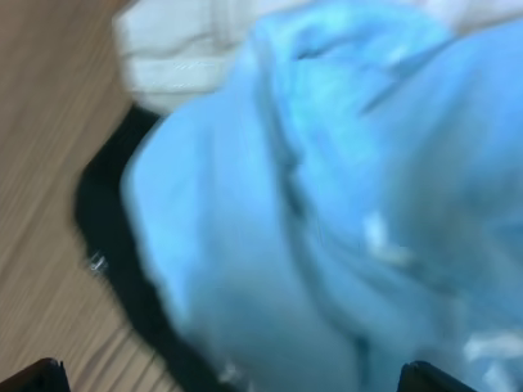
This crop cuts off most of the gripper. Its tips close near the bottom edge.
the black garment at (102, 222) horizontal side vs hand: Left.
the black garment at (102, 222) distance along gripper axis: 12 cm.
